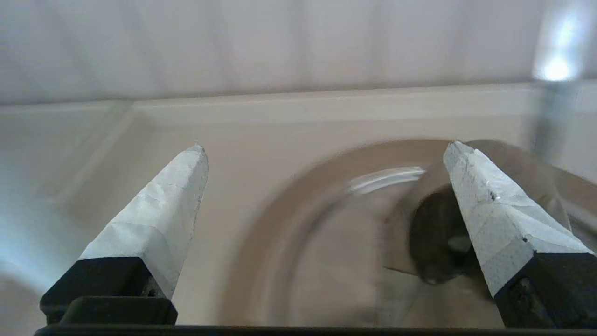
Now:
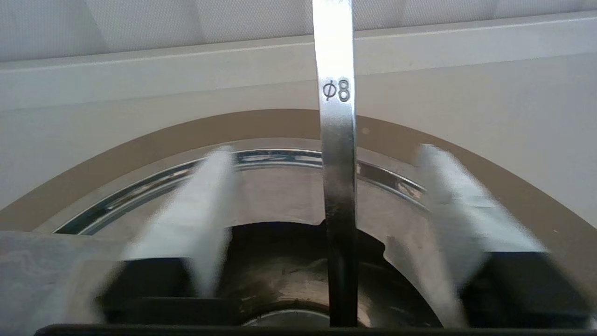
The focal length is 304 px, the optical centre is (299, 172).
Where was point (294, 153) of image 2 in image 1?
moved
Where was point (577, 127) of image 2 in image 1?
out of view
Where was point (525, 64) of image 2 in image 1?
out of view
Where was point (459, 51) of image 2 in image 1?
out of view
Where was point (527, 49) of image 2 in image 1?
out of view
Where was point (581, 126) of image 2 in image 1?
out of view
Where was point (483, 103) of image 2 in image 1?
out of view
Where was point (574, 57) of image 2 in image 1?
out of view
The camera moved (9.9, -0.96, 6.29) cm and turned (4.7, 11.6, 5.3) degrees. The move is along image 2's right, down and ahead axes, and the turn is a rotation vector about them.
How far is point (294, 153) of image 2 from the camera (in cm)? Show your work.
Same point in image 1: it moved, so can't triangulate
Depth by eye ≈ 19.7 cm
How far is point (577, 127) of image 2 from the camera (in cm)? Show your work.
Same point in image 1: out of view, so can't triangulate
Depth by eye ≈ 20.6 cm
